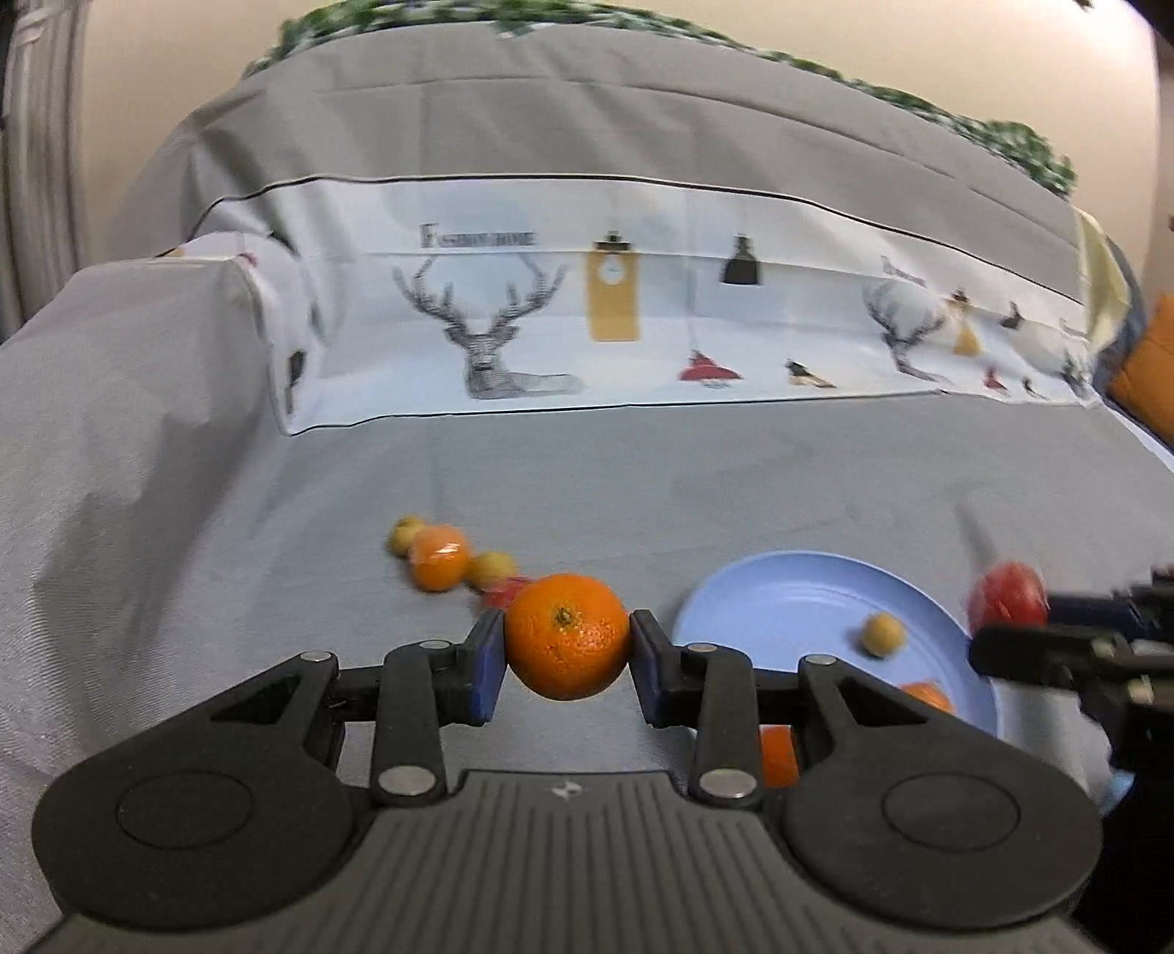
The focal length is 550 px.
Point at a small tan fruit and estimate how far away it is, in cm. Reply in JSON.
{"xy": [491, 568], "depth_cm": 31.3}
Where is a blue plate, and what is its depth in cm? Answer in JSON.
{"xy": [780, 607], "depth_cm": 31.8}
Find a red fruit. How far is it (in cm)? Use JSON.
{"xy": [1009, 594], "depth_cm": 12.9}
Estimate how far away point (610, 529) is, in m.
0.384
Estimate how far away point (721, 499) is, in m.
0.424
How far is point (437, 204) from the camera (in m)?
0.533
